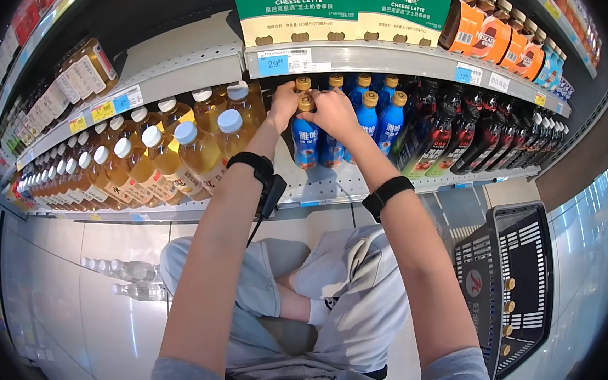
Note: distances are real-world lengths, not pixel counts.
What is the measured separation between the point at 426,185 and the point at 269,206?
1.527ft

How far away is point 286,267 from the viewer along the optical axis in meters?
0.587

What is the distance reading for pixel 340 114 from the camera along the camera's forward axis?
32.5 cm

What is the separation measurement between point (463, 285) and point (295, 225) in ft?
1.866

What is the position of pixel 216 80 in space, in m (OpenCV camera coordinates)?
(-0.141, -0.176, 0.300)

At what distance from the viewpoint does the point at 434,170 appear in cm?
51.7

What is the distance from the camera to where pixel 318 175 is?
21.89 inches

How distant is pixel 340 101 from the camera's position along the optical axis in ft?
1.088

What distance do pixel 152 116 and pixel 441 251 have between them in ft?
1.880

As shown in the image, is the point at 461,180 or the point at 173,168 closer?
the point at 173,168

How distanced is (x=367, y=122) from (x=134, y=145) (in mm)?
508

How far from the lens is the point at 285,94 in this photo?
0.365m

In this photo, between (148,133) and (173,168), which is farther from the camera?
(173,168)

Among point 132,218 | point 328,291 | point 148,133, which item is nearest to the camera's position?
point 148,133

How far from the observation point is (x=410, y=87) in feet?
1.482

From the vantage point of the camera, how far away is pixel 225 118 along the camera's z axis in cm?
32.3

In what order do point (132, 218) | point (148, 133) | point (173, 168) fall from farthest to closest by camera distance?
point (132, 218) → point (173, 168) → point (148, 133)

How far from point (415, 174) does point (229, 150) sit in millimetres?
450

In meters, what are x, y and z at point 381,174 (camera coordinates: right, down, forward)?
(0.100, -0.019, 0.267)

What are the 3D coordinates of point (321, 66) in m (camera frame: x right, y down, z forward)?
(0.027, -0.188, 0.295)

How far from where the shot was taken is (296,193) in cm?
53.6

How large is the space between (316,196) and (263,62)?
33.9cm

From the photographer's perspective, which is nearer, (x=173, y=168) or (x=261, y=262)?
(x=173, y=168)
